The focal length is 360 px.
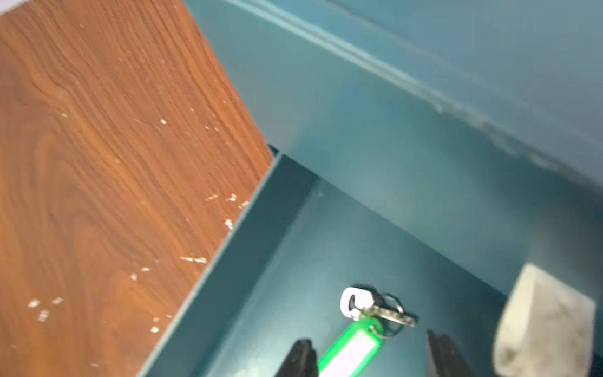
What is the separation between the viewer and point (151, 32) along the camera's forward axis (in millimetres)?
360

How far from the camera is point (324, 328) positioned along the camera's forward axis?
0.217 meters

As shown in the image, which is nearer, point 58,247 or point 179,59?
point 58,247

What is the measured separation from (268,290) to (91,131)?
0.215 metres

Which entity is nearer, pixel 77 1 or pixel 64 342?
pixel 64 342

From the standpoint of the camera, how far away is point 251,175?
300 mm

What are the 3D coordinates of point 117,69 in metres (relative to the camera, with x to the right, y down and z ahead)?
(-0.166, -0.104, 0.351)

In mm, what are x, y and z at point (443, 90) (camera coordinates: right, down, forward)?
(24, -16, 58)

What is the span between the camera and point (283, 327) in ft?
0.719

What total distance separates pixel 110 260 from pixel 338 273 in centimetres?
17.6

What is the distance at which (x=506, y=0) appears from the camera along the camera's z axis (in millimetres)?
66

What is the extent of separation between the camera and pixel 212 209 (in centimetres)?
29.4

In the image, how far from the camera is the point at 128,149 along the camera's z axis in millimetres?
321

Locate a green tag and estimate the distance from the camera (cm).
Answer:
[348,360], 20.7 cm

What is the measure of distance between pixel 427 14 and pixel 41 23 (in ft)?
1.408

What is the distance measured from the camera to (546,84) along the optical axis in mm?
60

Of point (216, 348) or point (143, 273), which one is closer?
point (216, 348)

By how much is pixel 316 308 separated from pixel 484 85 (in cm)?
18.2
